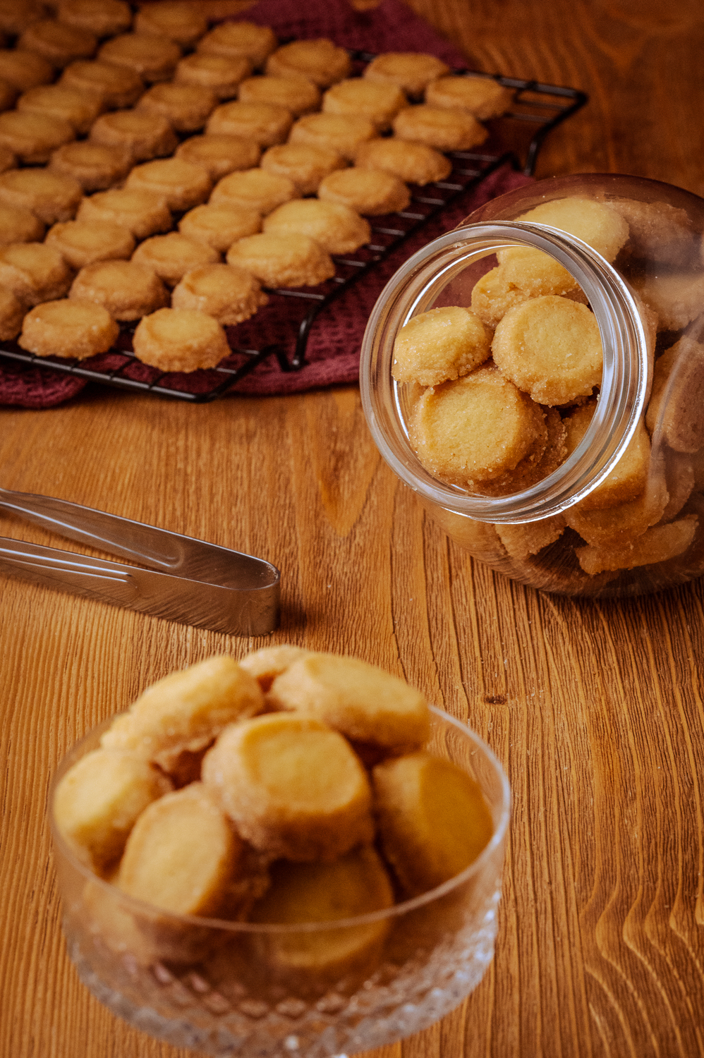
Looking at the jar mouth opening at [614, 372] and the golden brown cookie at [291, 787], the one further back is the jar mouth opening.
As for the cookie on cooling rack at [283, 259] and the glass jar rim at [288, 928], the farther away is the cookie on cooling rack.
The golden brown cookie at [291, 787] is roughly forty-one millimetres across.
